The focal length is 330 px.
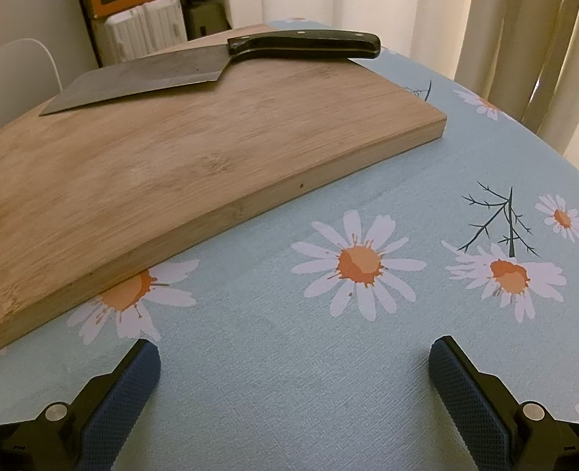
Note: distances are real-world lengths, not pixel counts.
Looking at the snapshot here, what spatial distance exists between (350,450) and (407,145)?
0.562ft

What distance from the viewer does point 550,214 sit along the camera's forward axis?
16.6 cm

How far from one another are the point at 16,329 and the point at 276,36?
0.27 metres

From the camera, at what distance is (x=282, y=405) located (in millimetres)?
109

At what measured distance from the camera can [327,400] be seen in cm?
10.9

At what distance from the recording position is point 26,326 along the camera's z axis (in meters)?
0.12

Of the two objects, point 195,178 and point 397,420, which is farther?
point 195,178

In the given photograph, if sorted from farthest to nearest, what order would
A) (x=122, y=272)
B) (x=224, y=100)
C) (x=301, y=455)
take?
(x=224, y=100) > (x=122, y=272) > (x=301, y=455)

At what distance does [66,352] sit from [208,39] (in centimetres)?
31.5

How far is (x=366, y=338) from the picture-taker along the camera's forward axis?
124 mm

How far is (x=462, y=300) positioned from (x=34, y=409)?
20.3cm

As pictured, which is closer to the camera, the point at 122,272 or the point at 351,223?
the point at 122,272

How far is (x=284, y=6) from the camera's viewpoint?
2.464 ft

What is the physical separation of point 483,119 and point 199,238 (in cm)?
23.9

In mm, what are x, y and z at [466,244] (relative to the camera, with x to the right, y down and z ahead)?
(90, 4, 151)

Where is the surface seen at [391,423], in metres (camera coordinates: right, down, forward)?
(0.037, 0.068, 0.103)

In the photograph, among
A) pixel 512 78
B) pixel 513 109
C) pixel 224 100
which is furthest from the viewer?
pixel 513 109

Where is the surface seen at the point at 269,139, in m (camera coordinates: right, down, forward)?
(-0.011, -0.053, 0.177)

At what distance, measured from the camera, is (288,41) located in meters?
0.24

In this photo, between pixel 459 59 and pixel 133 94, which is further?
pixel 459 59

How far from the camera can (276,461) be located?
0.314 feet

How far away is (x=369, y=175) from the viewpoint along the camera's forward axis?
181 mm

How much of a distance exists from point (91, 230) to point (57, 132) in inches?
5.25
